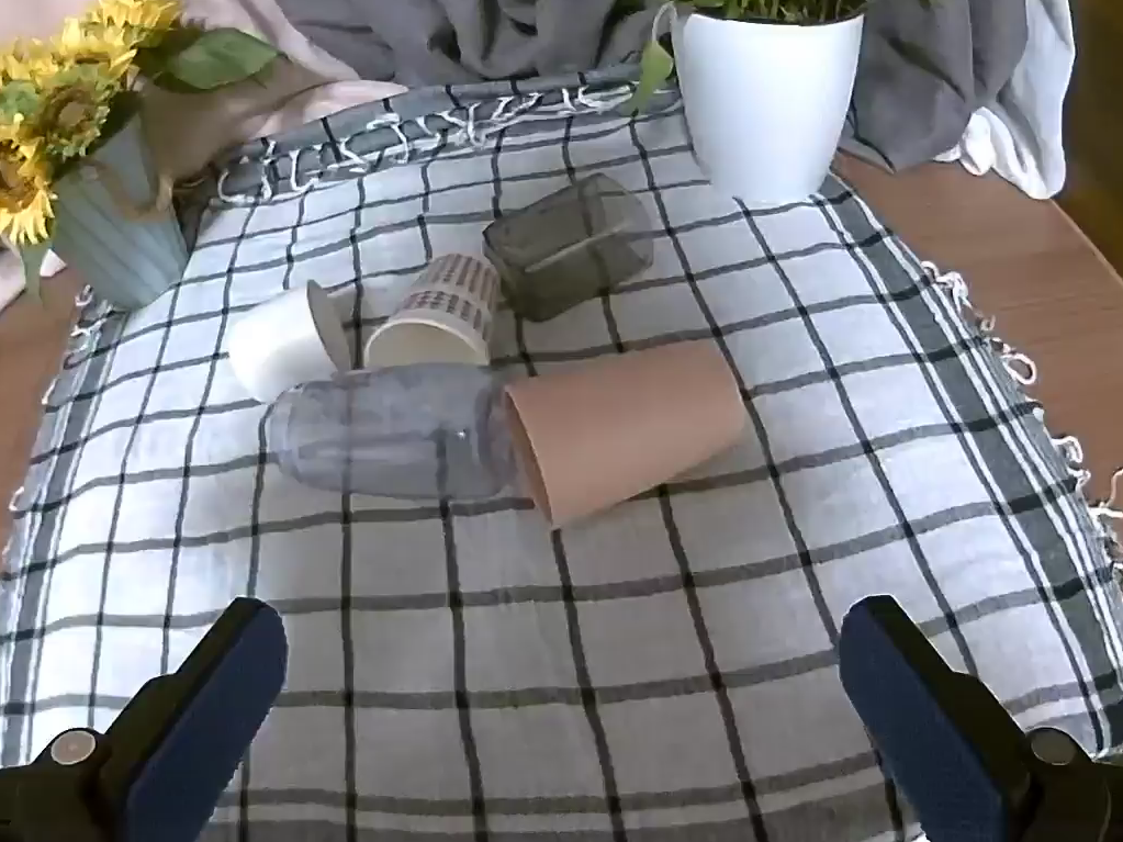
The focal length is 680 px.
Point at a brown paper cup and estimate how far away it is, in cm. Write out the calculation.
Location: (624, 429)
Opposite edges: (611, 356), (647, 491)
Size in pixels = √((647 - 611)² + (491 - 356)²) = 140 px
Physical size ≈ 6.6 cm
Distance = focal length · physical size / size in pixels = 680 · 6.6 / 140 = 32.1 cm
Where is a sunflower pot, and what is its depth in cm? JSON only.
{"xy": [113, 226], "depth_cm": 45.8}
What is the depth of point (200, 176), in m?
0.584
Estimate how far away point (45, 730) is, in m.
0.293
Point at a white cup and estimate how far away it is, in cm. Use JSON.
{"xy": [278, 344], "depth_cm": 38.4}
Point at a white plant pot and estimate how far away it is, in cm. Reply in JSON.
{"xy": [772, 105], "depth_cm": 40.9}
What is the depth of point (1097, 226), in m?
0.413
